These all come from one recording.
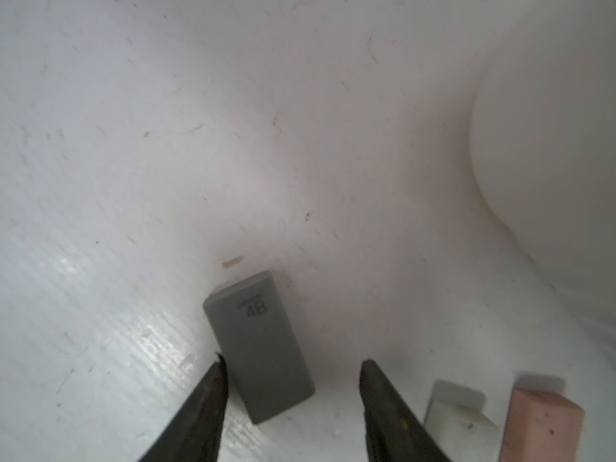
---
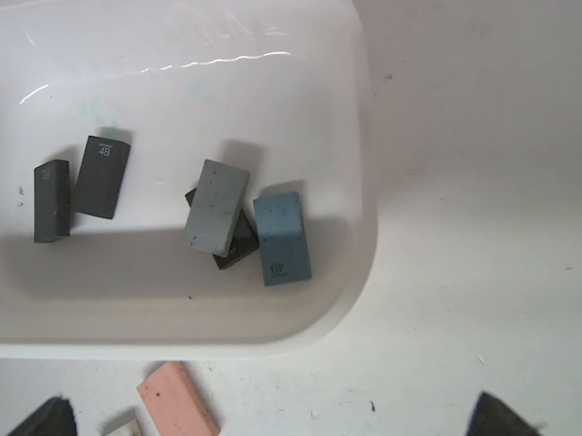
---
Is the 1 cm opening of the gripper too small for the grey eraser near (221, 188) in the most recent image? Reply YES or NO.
YES

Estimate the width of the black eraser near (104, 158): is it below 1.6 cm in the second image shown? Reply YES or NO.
NO

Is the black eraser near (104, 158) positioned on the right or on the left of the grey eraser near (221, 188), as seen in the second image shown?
Left

